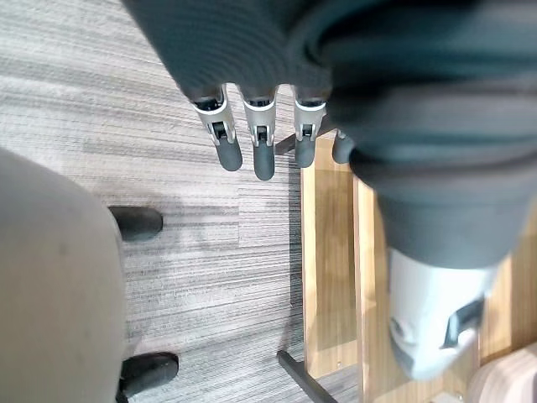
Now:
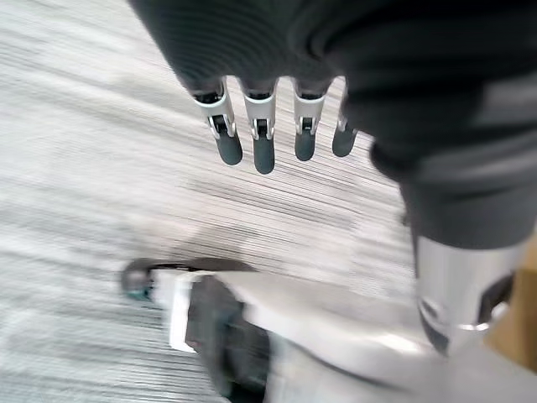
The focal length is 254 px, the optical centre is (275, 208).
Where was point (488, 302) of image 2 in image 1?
on the gripper
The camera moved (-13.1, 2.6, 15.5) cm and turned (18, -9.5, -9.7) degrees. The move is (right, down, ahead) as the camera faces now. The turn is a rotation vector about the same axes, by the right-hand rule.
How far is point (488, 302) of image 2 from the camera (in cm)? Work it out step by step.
Same point in image 1: it moves with the camera, so can't triangulate
Depth ≈ 7.2 cm
